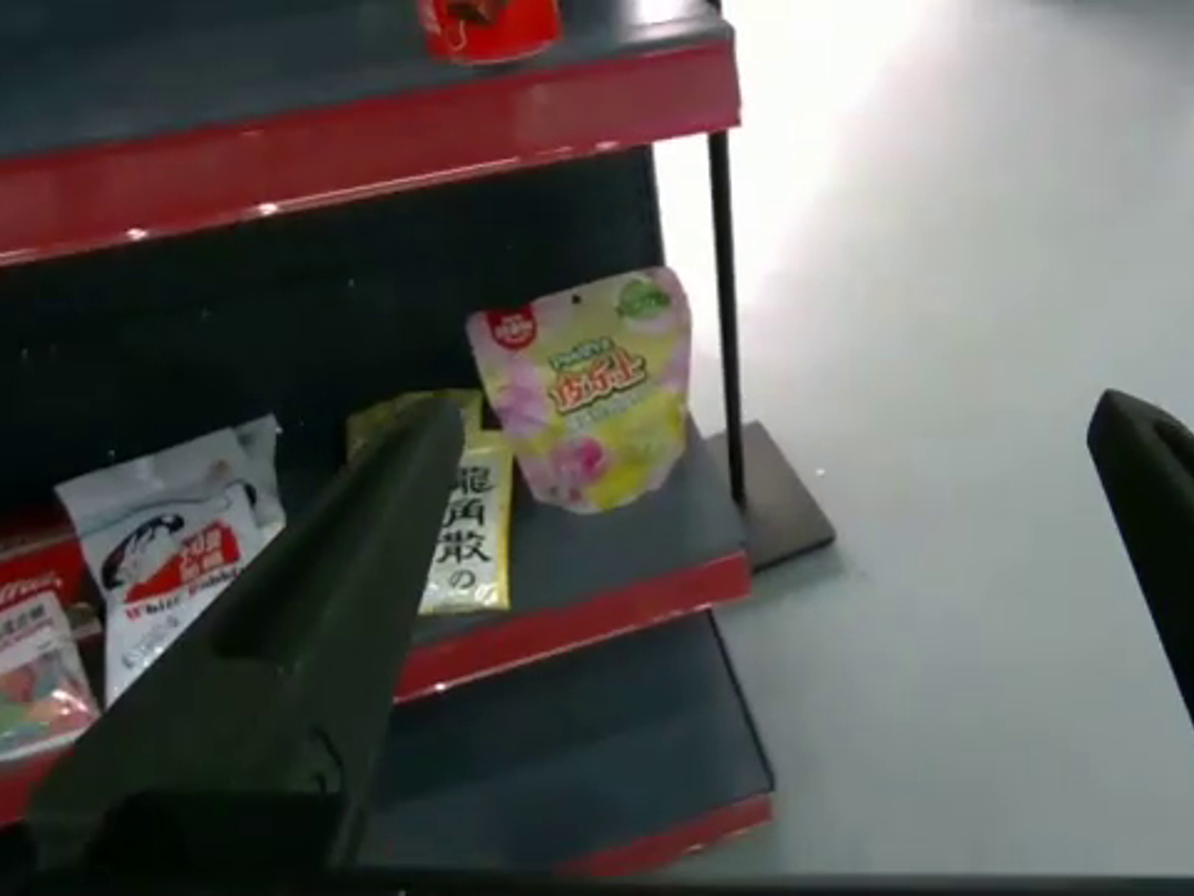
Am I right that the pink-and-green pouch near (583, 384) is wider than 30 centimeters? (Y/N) N
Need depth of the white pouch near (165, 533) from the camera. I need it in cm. 67.9 centimeters
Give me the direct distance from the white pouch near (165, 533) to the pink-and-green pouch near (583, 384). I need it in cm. 37.3 centimeters
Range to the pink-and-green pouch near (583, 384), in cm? 65.9 centimeters
